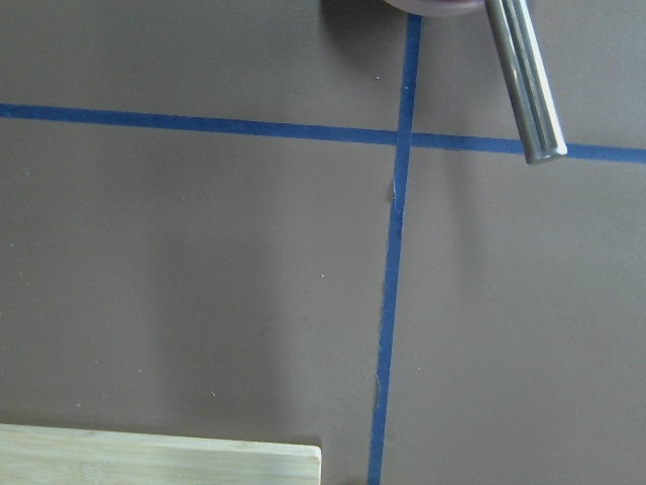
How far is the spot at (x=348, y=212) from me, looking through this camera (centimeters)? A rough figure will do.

35 centimeters

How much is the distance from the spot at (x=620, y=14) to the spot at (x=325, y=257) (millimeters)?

274 millimeters

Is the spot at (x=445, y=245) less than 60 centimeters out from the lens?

yes

